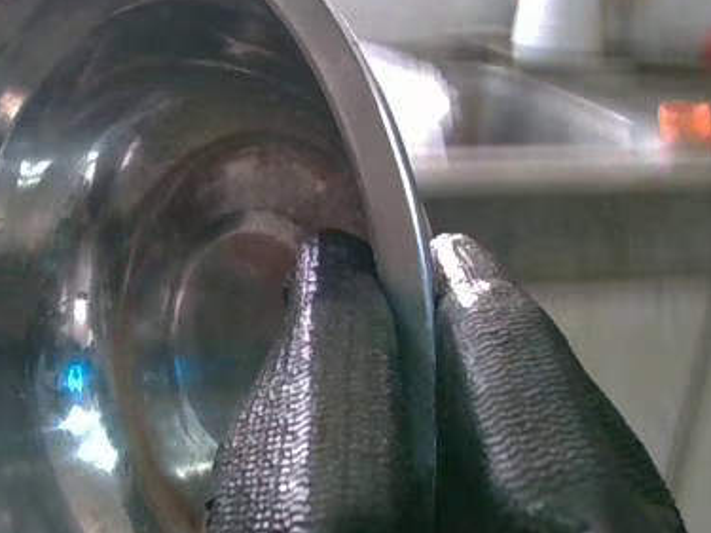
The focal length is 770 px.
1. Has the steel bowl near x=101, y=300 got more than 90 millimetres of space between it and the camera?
yes
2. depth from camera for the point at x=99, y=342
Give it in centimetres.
17.3 centimetres
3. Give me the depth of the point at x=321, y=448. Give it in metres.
0.062 metres
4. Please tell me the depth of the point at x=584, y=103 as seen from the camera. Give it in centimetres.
78.4 centimetres
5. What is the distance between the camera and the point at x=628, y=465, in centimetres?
6.3 centimetres
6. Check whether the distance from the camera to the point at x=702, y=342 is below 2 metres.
yes
